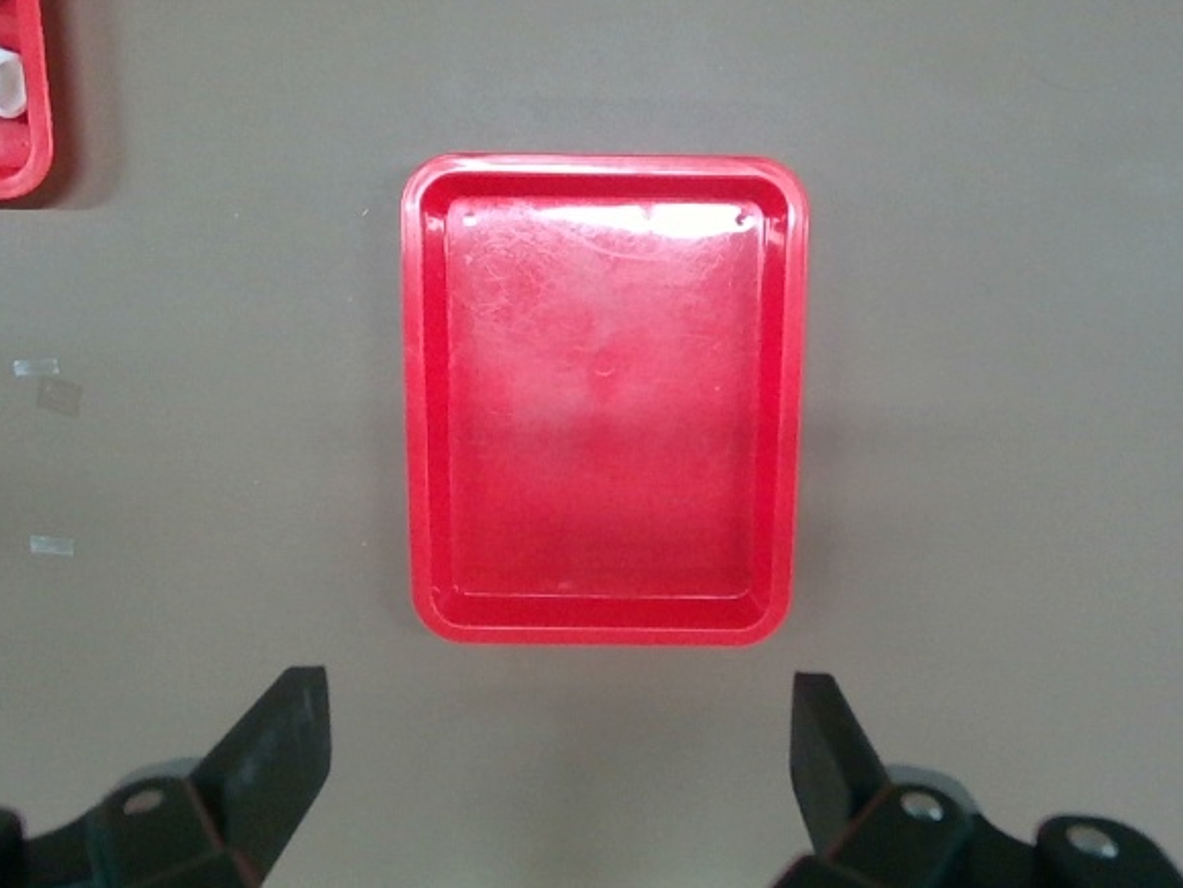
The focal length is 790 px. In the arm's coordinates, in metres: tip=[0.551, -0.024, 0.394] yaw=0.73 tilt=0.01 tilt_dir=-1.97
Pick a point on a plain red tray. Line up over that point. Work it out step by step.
Plain red tray: pixel (603, 308)
Going straight down, the gripper lands at: (604, 419)
Error right in the picture ≈ 0.001 m
Error up in the picture ≈ 0.077 m
Picture right, in the arm's axes = (cos(yaw), sin(yaw)) = (cos(0.73), sin(0.73)) = (0.745, 0.667)
Picture up, in the arm's axes = (-sin(yaw), cos(yaw)) = (-0.667, 0.745)
Move = error right · picture right + error up · picture up = 0.001 · (0.745, 0.667) + 0.077 · (-0.667, 0.745) = (-0.051, 0.058) m
New position = tip + move = (0.551, -0.024) + (-0.051, 0.058) = (0.500, 0.034) m
Length of the move = √((-0.051)² + 0.058²) = 0.077 m
Lined up to begin with (within 0.02 m)? 0.077 ≥ 0.02, so no
